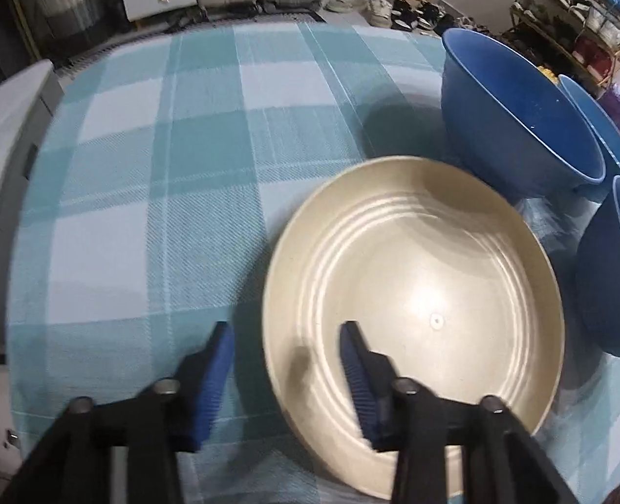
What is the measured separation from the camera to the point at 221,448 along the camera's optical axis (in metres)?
0.123

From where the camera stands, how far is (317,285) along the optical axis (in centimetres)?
15.6

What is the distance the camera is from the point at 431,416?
6.5 cm

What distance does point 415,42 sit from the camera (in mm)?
316

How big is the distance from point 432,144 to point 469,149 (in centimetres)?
4.6

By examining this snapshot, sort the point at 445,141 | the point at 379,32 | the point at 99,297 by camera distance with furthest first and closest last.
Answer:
the point at 379,32 → the point at 445,141 → the point at 99,297

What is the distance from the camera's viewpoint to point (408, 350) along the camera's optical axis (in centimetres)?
15.5

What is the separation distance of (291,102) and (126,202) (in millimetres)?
149

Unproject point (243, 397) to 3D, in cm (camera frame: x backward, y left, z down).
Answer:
(-13.6, 3.2, 7.3)

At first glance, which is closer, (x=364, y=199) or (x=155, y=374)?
(x=155, y=374)

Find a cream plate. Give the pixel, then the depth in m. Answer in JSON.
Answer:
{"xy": [412, 308], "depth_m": 0.165}

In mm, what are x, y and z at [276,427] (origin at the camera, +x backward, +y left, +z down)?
(-132, 16, 88)

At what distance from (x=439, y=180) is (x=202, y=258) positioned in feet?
0.520

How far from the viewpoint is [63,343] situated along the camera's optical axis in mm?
126

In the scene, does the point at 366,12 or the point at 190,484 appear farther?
the point at 366,12

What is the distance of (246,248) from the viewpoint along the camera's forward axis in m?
0.168

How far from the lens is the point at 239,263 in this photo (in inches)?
6.46

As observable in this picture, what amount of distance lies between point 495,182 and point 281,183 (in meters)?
0.159
